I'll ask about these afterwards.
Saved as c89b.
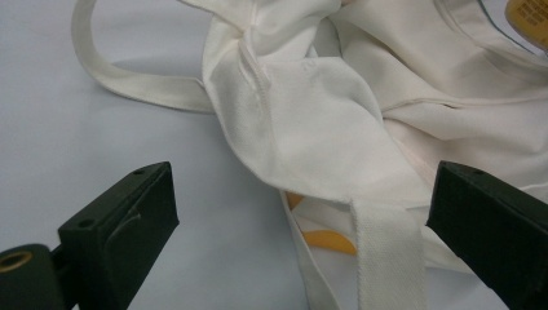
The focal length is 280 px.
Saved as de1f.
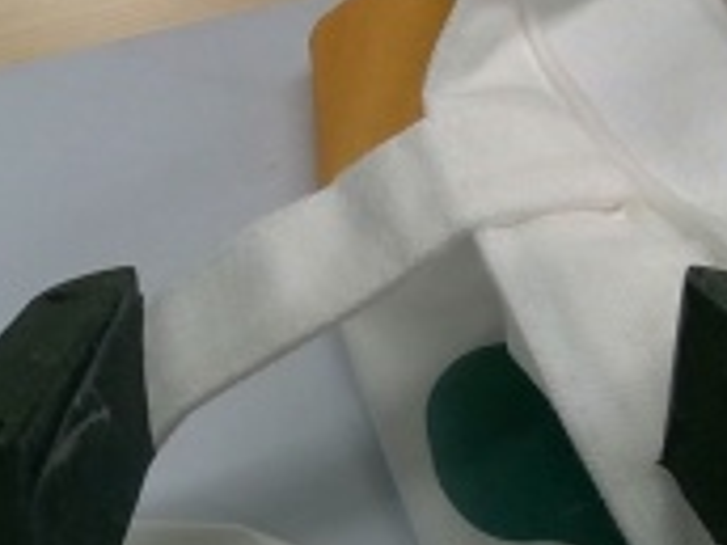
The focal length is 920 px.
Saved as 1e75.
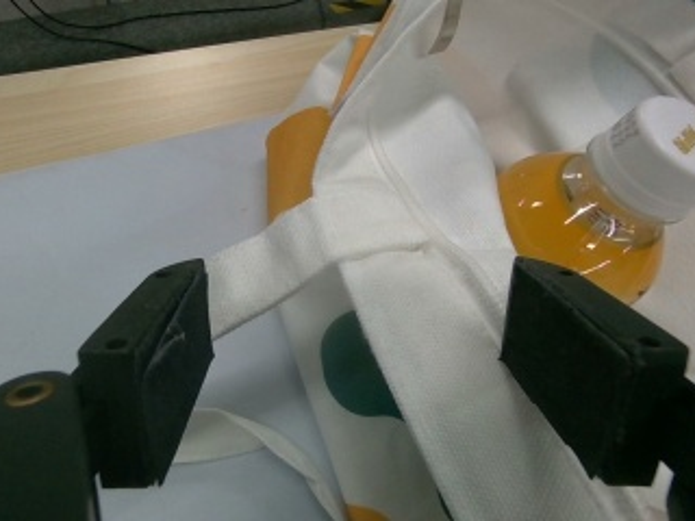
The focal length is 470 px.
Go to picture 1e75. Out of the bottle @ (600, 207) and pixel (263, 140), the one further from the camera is pixel (263, 140).
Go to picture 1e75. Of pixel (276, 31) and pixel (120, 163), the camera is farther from pixel (276, 31).
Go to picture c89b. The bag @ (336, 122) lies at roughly 7 in from the camera.
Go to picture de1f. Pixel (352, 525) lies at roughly 9 in from the camera.
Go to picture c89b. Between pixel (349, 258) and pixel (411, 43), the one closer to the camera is pixel (349, 258).
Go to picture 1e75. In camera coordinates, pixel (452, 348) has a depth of 4 in.
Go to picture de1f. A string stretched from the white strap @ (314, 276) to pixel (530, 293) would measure 1 in.
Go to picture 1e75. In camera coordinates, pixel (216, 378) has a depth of 9 in.
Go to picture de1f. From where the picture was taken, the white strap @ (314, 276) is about 5 in away.
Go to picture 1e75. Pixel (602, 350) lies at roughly 3 in from the camera.
